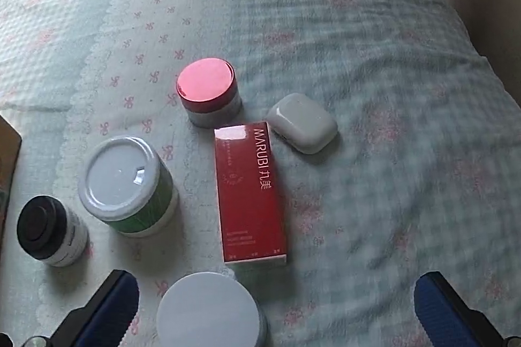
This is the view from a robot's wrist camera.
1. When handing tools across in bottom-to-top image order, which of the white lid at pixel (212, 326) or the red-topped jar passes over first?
the white lid
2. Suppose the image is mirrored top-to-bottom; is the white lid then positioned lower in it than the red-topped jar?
no
